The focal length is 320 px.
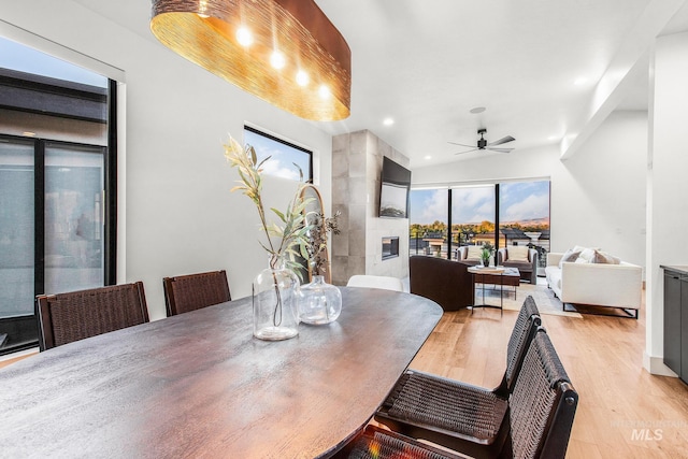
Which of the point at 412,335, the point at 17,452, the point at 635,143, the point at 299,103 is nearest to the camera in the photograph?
the point at 17,452

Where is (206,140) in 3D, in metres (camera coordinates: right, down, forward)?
(-1.26, -0.82, 2.94)

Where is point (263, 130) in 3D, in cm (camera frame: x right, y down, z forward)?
(-94, -116, 376)

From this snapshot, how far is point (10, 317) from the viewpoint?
200cm

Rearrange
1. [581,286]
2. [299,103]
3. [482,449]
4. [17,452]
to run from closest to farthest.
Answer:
[17,452] → [482,449] → [299,103] → [581,286]

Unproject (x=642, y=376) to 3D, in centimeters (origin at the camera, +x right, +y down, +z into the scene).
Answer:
(231, 114, 248)

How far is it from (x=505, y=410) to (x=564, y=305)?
14.2 feet

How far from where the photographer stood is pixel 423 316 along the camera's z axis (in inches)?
60.3

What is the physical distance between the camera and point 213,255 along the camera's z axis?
304 cm

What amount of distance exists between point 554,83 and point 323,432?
4743 millimetres

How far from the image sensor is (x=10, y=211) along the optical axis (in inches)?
77.0

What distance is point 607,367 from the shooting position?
265 cm

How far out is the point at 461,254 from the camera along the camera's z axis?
7016 millimetres

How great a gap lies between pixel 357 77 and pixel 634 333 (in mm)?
4067

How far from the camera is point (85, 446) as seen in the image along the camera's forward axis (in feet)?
1.98

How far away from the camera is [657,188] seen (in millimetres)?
2541

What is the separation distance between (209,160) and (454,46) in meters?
2.47

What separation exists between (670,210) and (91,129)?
14.5 feet

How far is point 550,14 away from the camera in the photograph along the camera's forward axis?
102 inches

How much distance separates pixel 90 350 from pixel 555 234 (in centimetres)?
785

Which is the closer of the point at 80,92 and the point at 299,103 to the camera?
the point at 299,103

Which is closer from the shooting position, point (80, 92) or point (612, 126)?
point (80, 92)

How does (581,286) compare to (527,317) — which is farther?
(581,286)
